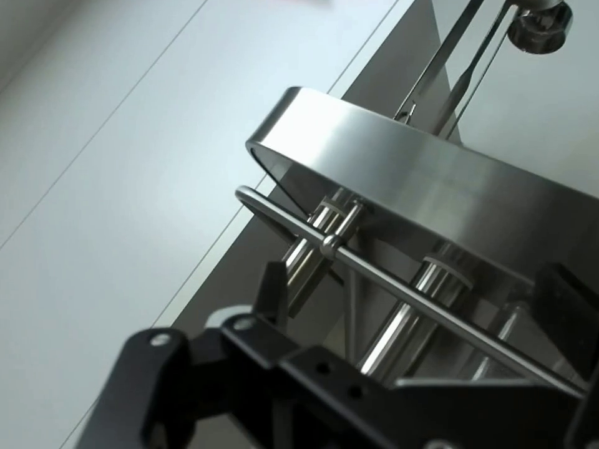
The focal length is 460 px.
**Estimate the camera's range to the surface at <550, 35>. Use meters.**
I'd estimate 0.635 m.

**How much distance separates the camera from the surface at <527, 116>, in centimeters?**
It's 75.8 cm away.

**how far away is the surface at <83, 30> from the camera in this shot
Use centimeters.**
Depth: 80.1 cm.

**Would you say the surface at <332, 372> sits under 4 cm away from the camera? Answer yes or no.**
No

